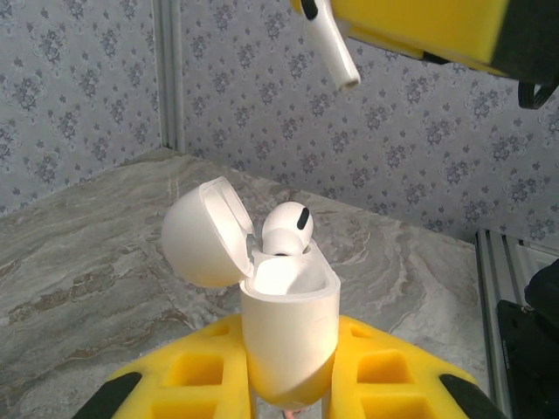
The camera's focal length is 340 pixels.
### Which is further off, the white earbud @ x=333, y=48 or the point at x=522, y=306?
The point at x=522, y=306, it's more distant.

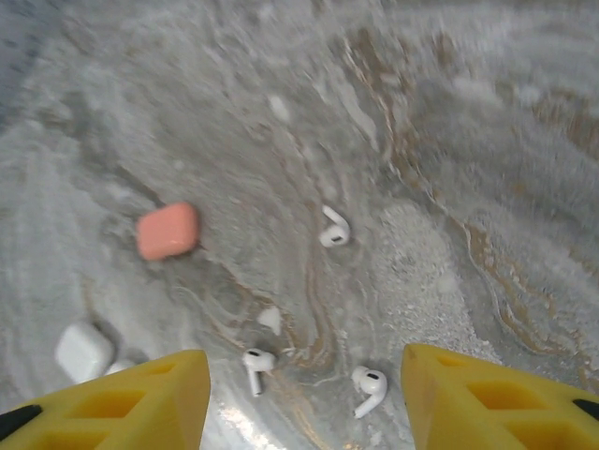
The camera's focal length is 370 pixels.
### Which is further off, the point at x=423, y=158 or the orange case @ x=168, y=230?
The orange case @ x=168, y=230, it's more distant.

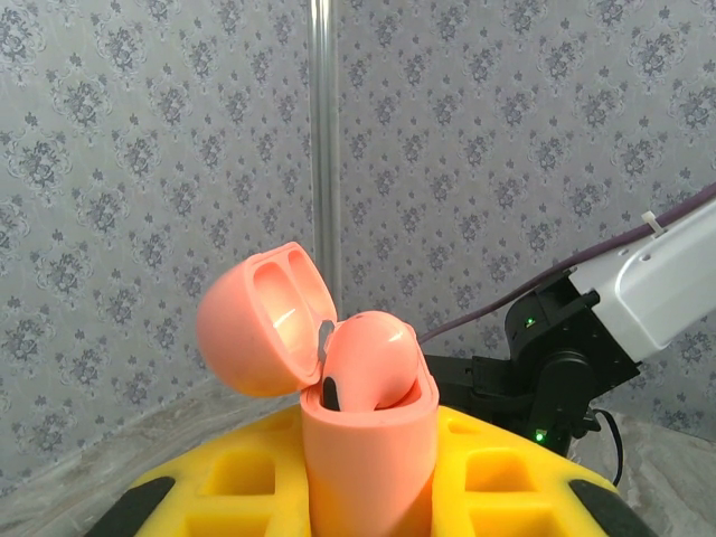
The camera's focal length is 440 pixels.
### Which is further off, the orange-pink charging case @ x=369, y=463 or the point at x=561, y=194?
The point at x=561, y=194, it's more distant.

